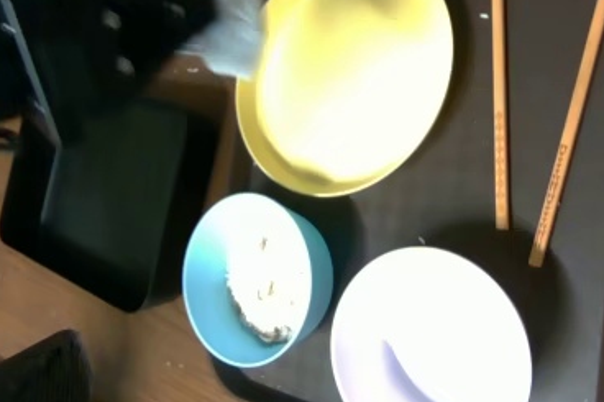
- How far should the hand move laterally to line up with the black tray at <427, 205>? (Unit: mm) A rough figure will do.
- right 56 mm
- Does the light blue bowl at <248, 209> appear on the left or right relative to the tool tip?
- left
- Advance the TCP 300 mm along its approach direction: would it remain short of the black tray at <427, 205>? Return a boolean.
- false
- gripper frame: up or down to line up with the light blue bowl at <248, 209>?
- down
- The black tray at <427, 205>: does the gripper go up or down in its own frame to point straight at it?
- down
